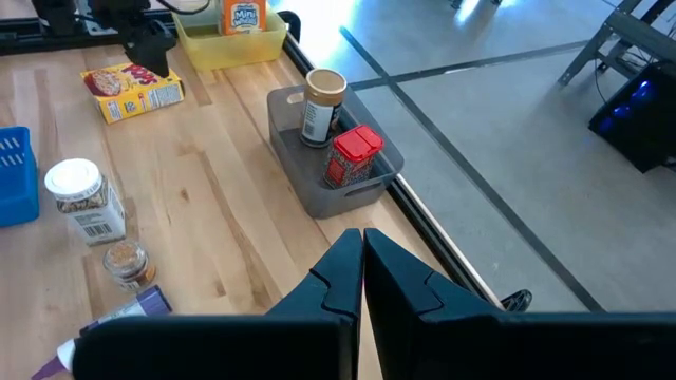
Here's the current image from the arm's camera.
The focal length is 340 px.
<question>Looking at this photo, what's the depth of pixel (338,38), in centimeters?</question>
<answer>244 cm</answer>
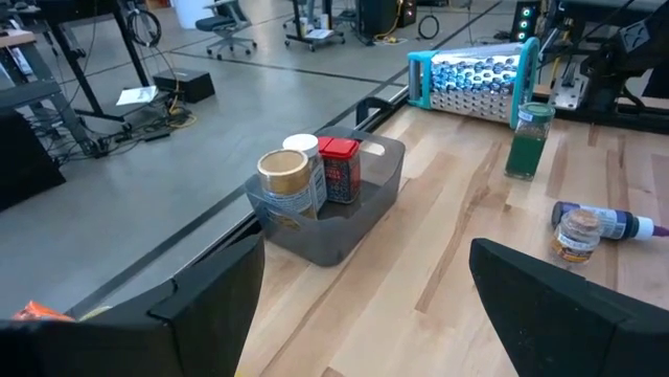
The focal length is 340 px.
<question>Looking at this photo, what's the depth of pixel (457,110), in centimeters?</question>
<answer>56 cm</answer>
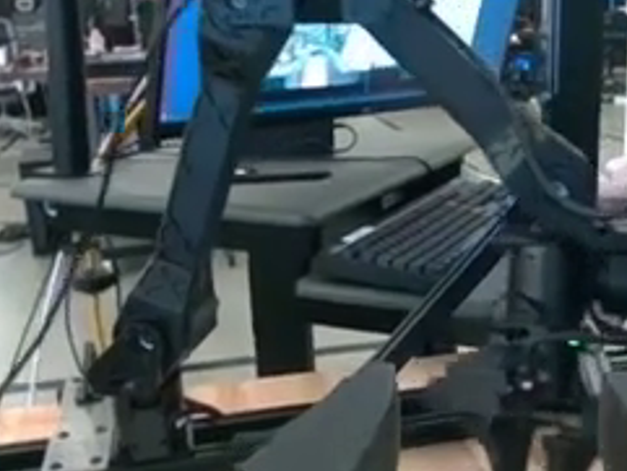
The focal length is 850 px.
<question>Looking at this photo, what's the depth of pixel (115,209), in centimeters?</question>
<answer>106 cm</answer>
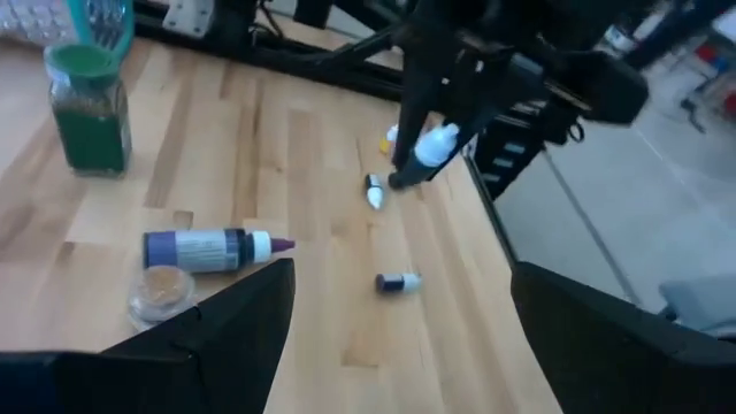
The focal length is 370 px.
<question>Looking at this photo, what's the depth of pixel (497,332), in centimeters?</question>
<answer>39 cm</answer>
